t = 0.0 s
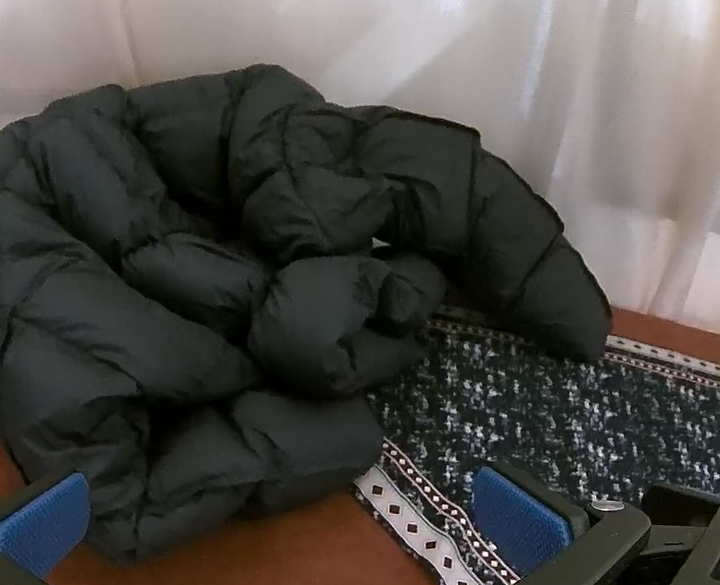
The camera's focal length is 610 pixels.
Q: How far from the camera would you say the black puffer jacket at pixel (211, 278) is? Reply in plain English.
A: Roughly 0.421 metres.
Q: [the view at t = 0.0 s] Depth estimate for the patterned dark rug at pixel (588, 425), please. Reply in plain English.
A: 0.532 metres or so.
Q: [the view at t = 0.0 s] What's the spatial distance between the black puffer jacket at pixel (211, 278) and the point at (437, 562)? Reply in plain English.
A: 0.260 metres
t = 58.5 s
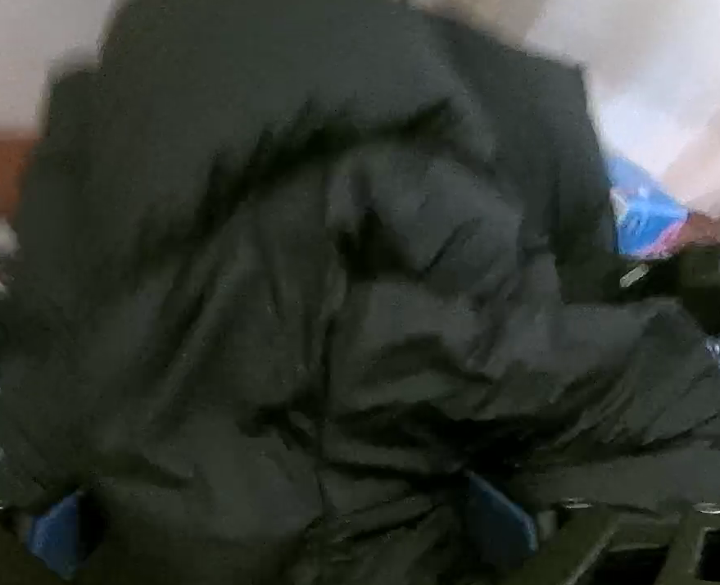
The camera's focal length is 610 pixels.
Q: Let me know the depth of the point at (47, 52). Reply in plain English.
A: Its depth is about 0.289 metres.
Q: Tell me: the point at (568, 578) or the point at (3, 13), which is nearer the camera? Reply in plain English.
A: The nearer one is the point at (568, 578).
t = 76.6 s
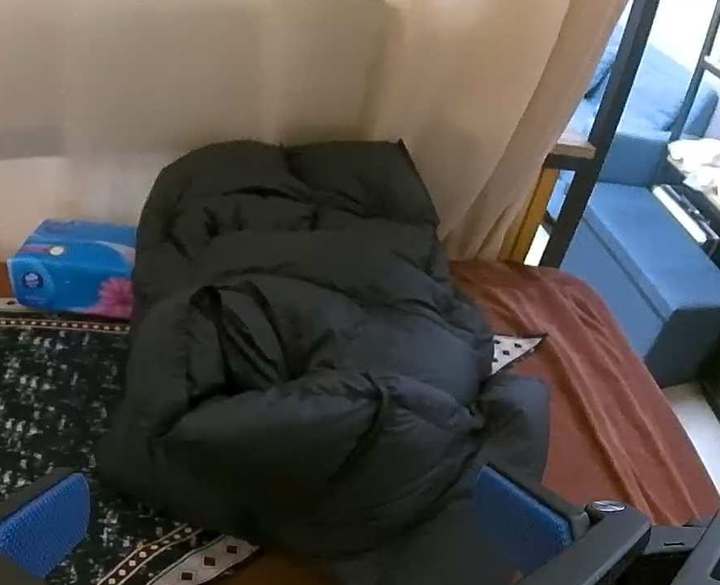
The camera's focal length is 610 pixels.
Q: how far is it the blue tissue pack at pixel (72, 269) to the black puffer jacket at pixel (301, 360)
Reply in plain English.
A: About 0.303 metres apart.
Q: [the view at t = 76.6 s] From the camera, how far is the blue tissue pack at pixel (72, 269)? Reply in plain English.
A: About 0.554 metres from the camera.
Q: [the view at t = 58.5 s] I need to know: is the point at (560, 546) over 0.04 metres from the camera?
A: Yes.
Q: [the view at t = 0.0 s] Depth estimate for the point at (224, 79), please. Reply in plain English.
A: Roughly 0.546 metres.
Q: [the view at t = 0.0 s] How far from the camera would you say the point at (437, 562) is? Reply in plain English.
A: 0.408 metres from the camera.
